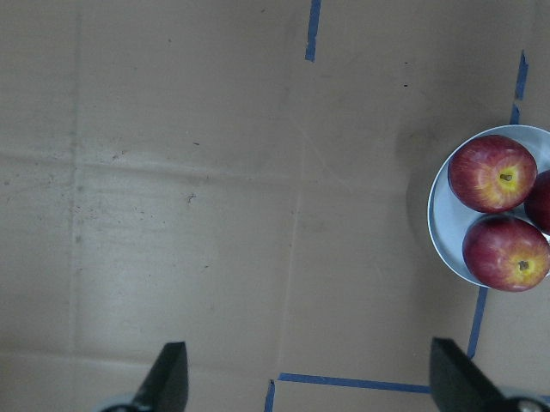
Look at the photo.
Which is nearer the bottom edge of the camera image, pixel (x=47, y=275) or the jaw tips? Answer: the jaw tips
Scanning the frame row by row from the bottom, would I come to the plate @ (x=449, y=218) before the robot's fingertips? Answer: no
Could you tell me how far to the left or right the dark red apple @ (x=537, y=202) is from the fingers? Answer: right by 264 mm
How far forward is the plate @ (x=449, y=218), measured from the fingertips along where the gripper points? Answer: 299 mm
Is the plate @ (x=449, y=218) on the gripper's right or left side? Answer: right
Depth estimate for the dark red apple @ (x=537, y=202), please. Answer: 421 mm
